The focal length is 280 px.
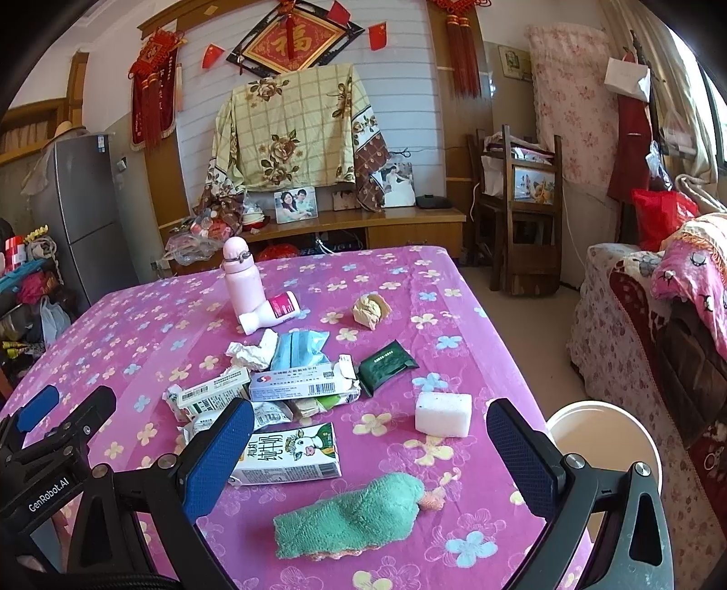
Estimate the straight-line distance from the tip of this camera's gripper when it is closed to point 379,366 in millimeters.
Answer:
223

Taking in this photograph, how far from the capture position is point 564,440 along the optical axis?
1.299 ft

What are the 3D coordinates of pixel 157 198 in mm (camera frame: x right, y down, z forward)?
(-1558, -927, 1504)

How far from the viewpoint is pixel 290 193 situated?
1.51 m

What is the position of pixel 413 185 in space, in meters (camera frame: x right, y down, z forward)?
(0.297, -0.863, 1.602)

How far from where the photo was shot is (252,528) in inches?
7.77

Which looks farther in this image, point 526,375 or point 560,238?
point 560,238

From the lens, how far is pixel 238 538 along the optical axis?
186 millimetres

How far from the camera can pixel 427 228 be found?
1.43m

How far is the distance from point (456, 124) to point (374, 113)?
0.52 m

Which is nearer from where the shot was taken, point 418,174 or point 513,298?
point 513,298

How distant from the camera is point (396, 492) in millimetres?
182

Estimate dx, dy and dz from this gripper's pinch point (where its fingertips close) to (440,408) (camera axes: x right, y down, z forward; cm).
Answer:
(7.3, 4.9, 13.6)

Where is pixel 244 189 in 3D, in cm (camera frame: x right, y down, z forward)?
(-74.8, -81.7, 146.8)

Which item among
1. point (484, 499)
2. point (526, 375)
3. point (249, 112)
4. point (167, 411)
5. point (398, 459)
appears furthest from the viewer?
point (249, 112)

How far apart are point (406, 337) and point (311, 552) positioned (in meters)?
0.34

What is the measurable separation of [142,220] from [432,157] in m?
2.21

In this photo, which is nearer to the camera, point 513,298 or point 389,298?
point 389,298

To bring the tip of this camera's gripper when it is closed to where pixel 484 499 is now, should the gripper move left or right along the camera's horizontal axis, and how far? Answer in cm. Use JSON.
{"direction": "right", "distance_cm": 10.9}

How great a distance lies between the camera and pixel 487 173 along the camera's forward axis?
1356 millimetres

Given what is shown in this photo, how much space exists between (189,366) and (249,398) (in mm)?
192

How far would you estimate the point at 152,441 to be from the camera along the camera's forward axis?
11.00 inches

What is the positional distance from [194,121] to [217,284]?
5.000ft

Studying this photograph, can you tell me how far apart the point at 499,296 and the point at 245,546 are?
60.44 inches

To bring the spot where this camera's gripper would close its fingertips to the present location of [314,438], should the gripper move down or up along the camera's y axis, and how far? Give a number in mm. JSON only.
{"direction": "down", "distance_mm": 75}

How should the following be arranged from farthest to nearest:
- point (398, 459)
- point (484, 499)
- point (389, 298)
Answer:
point (389, 298), point (398, 459), point (484, 499)

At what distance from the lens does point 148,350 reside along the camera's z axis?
469 millimetres
